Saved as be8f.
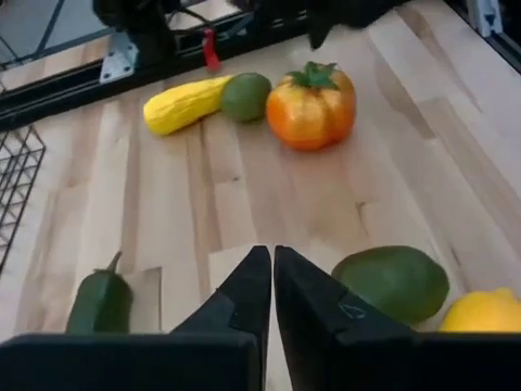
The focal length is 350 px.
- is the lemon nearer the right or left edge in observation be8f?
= right
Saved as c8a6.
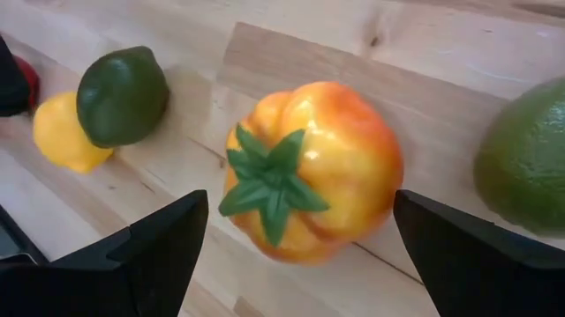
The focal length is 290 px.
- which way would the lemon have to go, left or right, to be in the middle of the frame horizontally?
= right
